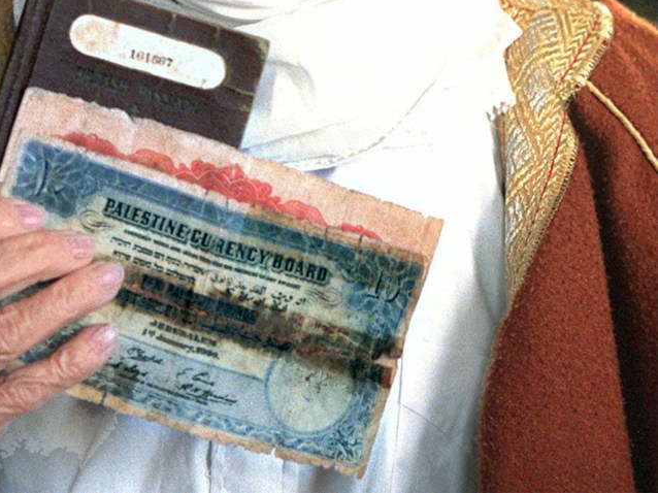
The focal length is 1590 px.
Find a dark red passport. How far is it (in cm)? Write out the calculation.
Position in the image: (112, 78)
Edge pixels: (5, 72), (261, 68)
Size in the image = √((261 - 5)² + (72 - 68)²) = 256 px
Real size ≈ 11.2 cm
Depth = focal length · real size / size in the image = 1590 · 11.2 / 256 = 69.6 cm
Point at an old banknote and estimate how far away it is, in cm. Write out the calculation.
Position in the image: (229, 281)
Edge pixels: (15, 123), (384, 398)
Size in the image = √((384 - 15)² + (398 - 123)²) = 460 px
Real size ≈ 20.2 cm
Depth = focal length · real size / size in the image = 1590 · 20.2 / 460 = 69.8 cm
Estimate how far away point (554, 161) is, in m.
0.792
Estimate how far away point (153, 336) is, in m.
0.704
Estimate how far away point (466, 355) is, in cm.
77.9
